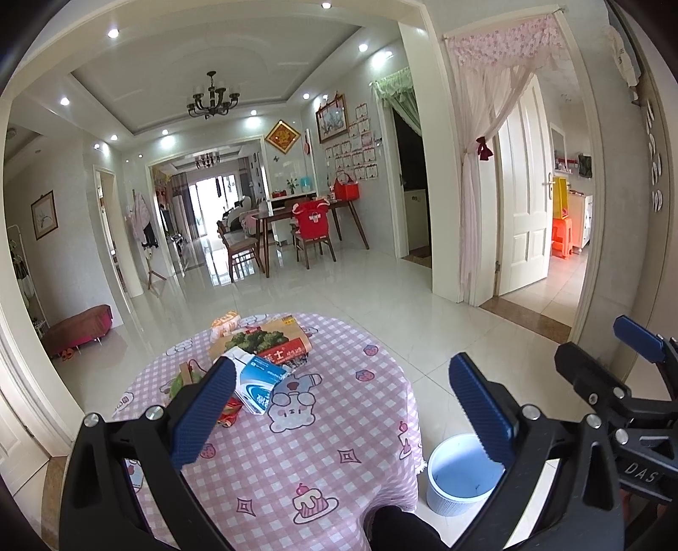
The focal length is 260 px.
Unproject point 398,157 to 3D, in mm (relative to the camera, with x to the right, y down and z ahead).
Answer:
(646, -1418, 2645)

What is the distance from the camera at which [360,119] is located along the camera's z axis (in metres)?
2.769

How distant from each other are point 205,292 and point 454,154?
9.873ft

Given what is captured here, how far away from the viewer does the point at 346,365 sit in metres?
0.419

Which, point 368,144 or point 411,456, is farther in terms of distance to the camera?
point 368,144

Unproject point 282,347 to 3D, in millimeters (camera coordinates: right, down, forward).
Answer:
(-98, 107, 424)

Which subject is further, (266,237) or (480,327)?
(266,237)

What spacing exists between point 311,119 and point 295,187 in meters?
1.285

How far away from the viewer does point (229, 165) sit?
15.271ft

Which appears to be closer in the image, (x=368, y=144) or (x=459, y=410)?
(x=459, y=410)

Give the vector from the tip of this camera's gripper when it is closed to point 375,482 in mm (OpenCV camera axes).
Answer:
(37, 179, 88)

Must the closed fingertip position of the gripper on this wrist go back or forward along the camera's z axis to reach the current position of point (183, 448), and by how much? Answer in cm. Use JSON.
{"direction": "back", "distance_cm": 7.1}

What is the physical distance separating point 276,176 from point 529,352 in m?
4.519

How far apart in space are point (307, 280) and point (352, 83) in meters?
2.558

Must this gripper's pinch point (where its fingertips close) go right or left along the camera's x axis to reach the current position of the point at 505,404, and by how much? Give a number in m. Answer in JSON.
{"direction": "right", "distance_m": 0.056}

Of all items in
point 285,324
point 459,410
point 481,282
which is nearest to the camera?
point 285,324

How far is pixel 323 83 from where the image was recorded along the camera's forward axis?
115.22 inches

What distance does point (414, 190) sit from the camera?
115.28 inches

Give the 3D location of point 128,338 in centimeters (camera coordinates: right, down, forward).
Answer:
(-222.2, 57.5, 201.0)

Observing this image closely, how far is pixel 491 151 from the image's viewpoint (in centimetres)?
141.3

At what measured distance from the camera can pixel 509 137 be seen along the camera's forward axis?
1.416 metres

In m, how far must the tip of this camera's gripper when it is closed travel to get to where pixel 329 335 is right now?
0.392

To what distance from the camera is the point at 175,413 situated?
0.216 ft

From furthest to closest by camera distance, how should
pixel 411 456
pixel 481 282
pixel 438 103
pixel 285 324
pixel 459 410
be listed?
pixel 481 282 > pixel 438 103 > pixel 459 410 > pixel 285 324 > pixel 411 456

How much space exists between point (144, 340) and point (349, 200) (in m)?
2.960

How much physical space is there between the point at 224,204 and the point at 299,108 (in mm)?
2467

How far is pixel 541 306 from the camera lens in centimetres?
160.8
